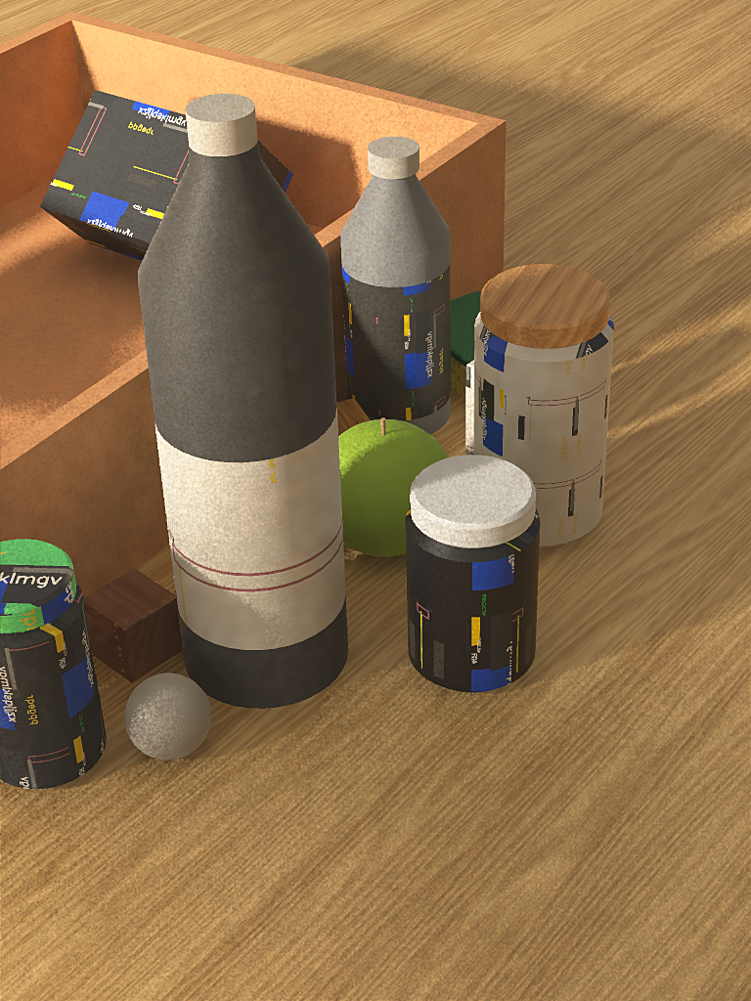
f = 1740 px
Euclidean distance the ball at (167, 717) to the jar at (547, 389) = 0.267 meters
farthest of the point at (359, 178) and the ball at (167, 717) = the point at (359, 178)
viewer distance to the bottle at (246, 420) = 0.794 meters
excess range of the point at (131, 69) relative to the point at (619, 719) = 0.466 meters
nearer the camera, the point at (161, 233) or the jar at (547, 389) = the point at (161, 233)
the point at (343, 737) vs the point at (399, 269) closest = the point at (343, 737)
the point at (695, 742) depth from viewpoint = 0.871 meters
